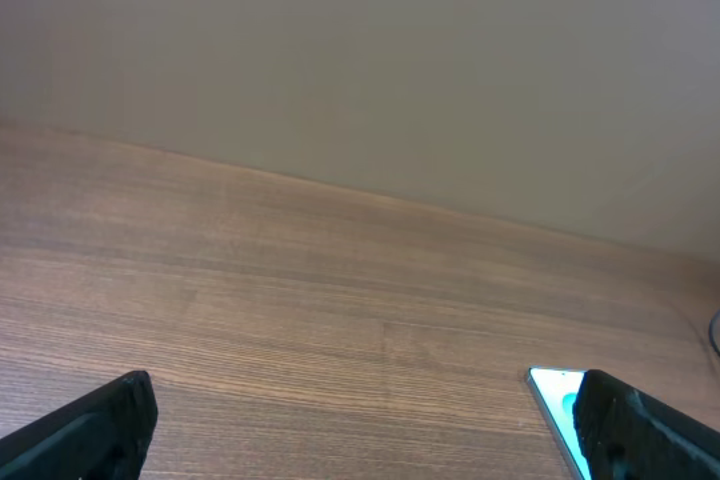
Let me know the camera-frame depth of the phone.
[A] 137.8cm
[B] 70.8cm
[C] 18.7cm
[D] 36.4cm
[D]
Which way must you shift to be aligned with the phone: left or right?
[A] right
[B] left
[A]
